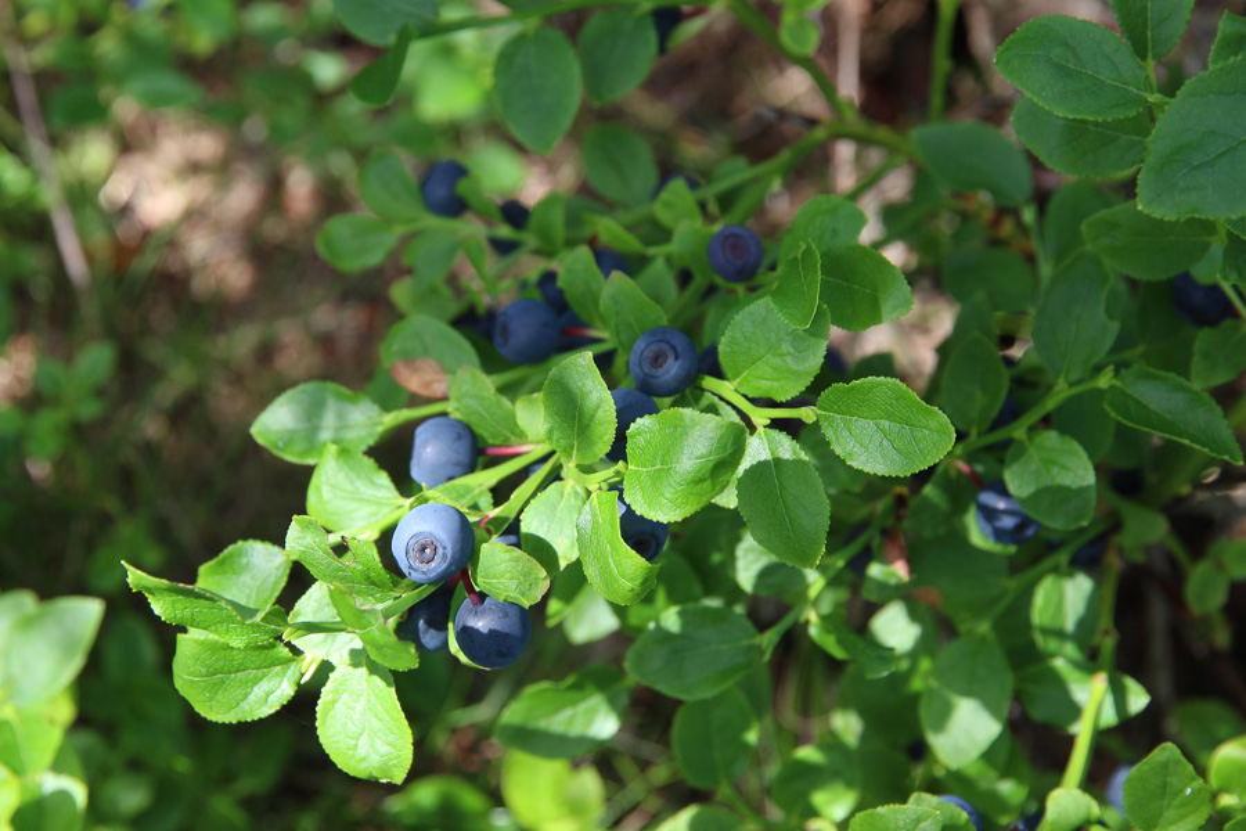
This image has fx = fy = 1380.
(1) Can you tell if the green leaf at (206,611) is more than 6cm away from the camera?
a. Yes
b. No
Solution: a
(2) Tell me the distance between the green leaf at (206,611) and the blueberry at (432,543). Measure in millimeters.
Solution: 23mm
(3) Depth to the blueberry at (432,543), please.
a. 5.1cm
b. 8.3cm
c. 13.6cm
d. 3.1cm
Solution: c
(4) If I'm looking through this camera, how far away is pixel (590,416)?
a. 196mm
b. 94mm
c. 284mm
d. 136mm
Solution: d
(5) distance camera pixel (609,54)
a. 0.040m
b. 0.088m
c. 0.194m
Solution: c
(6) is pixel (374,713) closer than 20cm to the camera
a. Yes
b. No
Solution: a
